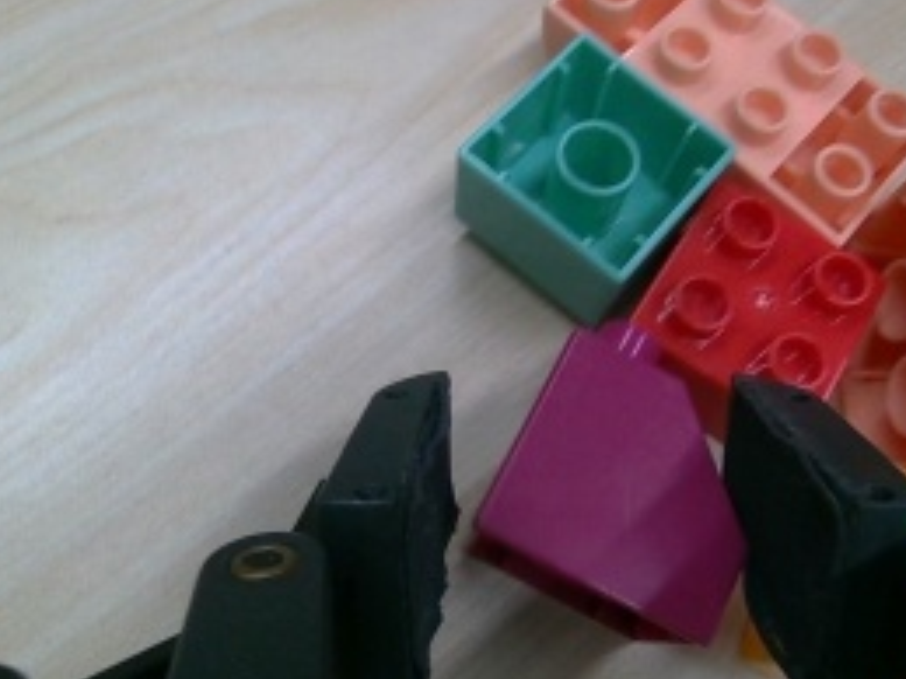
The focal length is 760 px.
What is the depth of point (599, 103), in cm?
12.7
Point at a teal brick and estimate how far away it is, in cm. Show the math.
Position in the image: (592, 162)
Opposite edges: (508, 265), (651, 84)
Apparent size = √((651 − 508)² + (265 − 84)²) = 231 px
Actual size ≈ 3.7 cm
Depth = focal length × actual size / apparent size = 760 × 3.7 / 231 = 12.2 cm
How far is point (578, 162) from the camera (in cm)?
12.4
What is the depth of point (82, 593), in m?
0.11
